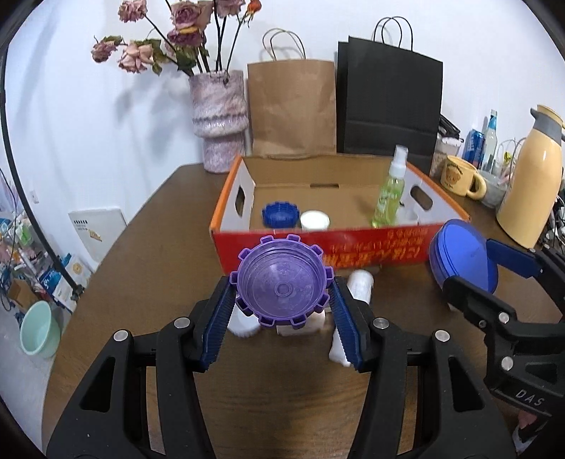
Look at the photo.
the spot at pixel (365,221) distance from the spot at pixel (272,52) (cm): 45
the spot at pixel (107,187) minus the spot at pixel (210,315) depth (cm): 53
the spot at pixel (272,52) depth from viewpoint (cm): 40
